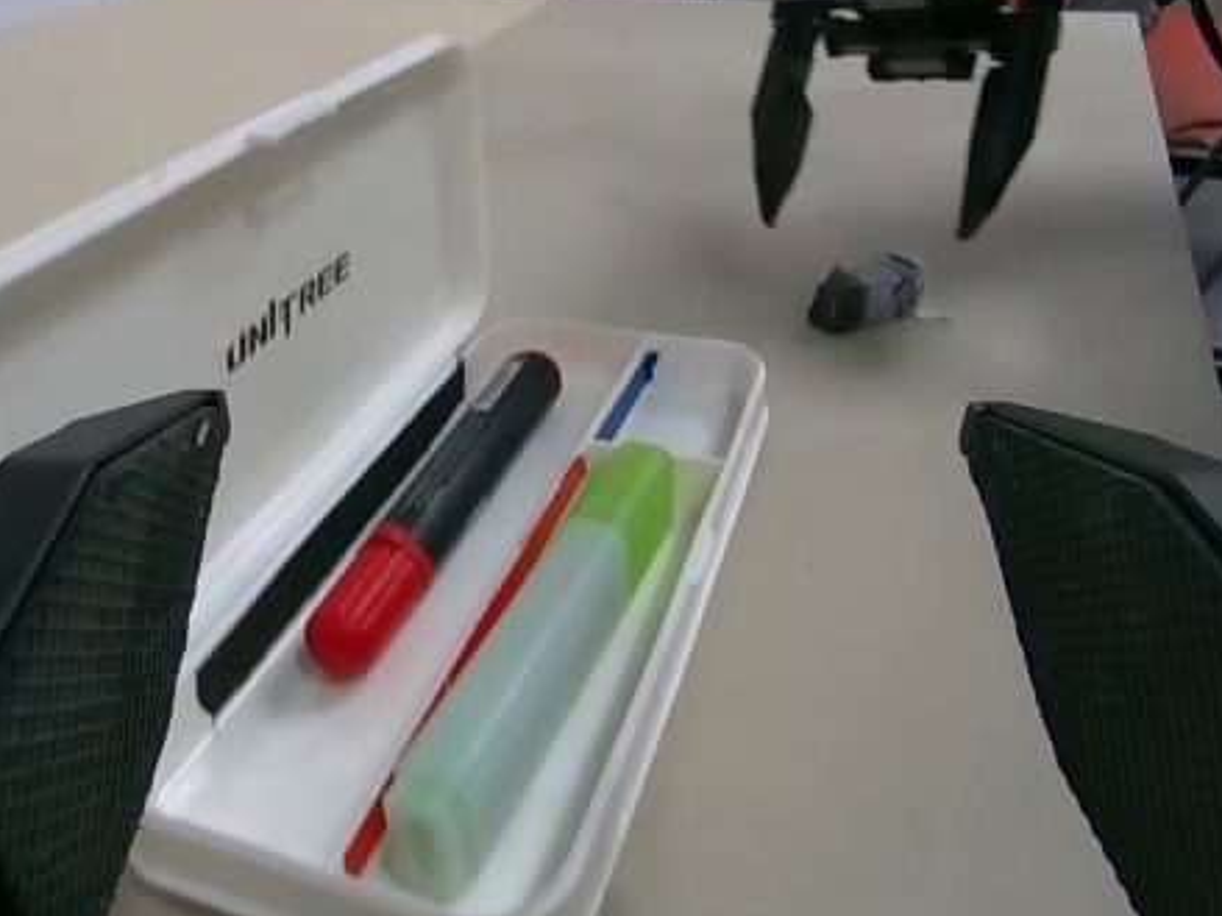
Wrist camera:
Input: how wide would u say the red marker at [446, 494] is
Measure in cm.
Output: 1.7
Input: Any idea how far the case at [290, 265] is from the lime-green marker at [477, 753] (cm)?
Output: 11.4
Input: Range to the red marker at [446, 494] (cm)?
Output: 26.2
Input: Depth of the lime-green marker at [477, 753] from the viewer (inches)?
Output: 7.3
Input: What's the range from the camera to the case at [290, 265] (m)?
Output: 0.243
